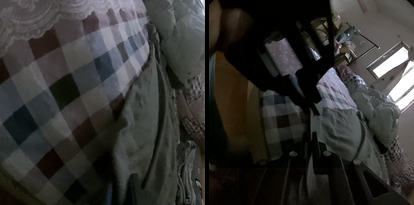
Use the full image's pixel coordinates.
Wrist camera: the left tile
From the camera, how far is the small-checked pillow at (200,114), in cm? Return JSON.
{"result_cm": 106.1}
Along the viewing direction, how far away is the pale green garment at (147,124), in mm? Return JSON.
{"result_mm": 215}
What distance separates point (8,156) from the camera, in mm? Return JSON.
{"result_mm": 108}
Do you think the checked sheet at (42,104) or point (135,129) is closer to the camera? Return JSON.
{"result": "checked sheet at (42,104)"}
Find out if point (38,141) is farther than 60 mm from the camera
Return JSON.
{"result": true}
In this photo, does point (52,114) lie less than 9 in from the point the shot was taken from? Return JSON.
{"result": true}
